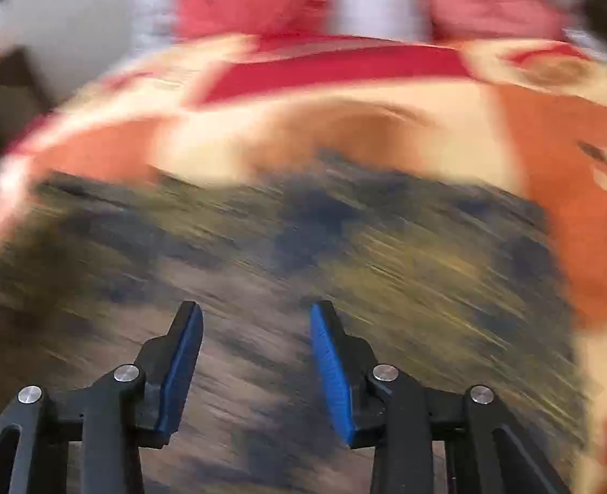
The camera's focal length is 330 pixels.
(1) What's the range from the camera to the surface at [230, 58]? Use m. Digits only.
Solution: 0.379
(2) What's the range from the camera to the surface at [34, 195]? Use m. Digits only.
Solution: 0.300
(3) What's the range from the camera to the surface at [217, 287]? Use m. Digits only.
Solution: 0.207
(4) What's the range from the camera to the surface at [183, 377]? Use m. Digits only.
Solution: 0.081
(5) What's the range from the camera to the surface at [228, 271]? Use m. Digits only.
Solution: 0.211
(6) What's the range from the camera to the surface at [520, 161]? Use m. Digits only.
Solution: 0.206
